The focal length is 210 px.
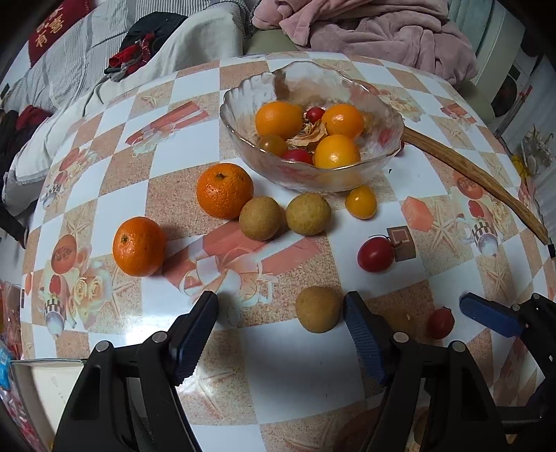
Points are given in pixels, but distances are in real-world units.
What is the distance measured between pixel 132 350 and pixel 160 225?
10.0 centimetres

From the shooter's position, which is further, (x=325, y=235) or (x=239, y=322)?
(x=325, y=235)

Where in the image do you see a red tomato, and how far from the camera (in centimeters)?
(376, 254), 11.4 centimeters

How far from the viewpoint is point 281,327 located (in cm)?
11.6

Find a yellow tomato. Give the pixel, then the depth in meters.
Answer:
(361, 201), 0.129 meters

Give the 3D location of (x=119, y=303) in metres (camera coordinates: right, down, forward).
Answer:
(-0.117, 0.048, 0.118)

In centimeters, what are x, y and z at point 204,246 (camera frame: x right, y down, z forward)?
(-5.0, 0.6, 13.5)

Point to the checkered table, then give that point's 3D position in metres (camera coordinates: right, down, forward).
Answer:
(295, 375), at (0.009, 0.079, 0.105)

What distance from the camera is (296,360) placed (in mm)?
108

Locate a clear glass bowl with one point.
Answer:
(312, 125)

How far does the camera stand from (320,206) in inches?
4.71

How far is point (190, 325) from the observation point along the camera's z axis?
0.081 meters

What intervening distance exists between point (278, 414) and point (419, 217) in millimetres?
171

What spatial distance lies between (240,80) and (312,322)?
272 millimetres

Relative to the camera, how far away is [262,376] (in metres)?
0.104

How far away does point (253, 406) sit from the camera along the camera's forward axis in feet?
0.317

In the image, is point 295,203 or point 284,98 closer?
point 295,203

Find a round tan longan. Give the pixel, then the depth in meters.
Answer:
(318, 309), 0.103 meters

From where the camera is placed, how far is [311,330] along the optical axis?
0.104 m

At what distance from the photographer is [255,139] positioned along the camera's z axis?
15.1 centimetres

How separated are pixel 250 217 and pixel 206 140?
10.7 cm

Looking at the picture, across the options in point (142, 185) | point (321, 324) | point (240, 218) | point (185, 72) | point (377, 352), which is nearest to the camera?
point (377, 352)
